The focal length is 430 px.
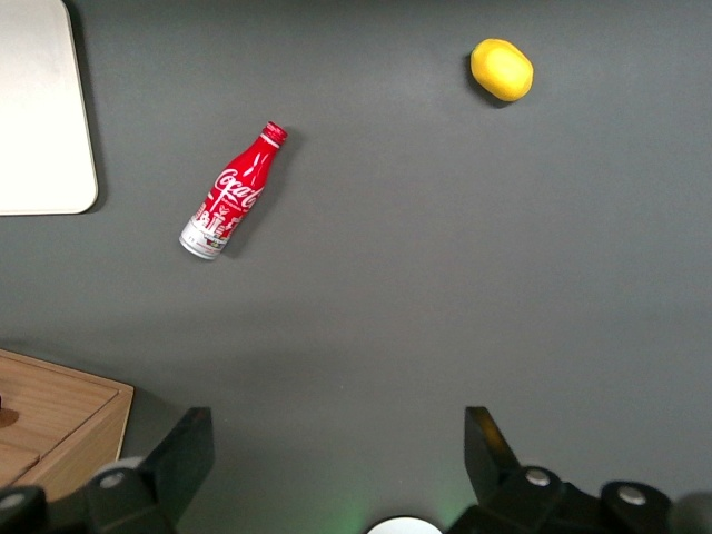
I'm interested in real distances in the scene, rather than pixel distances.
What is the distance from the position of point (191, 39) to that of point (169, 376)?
0.455 m

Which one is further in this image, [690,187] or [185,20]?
[690,187]

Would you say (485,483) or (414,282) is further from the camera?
(414,282)

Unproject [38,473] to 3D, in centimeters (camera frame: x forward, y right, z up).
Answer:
(44.9, -34.0, -21.7)

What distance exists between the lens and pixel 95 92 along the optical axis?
1.748 feet

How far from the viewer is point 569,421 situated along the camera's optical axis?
64.3cm

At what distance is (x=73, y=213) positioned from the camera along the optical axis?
56.8 cm

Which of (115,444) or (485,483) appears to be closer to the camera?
(485,483)

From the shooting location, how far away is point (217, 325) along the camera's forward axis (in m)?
0.600

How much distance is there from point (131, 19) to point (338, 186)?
31.9cm

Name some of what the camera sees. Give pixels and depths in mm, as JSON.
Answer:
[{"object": "cabinet", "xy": [56, 429], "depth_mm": 506}]

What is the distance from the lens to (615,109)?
1.759ft

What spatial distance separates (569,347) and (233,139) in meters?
0.543

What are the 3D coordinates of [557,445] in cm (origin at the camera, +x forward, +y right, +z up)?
(65.2, 30.2, -27.3)

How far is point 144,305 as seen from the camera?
1.967 feet

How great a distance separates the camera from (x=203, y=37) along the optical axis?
1.684 feet

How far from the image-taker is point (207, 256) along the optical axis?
55.9 cm

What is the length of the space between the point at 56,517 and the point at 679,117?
2.272 feet
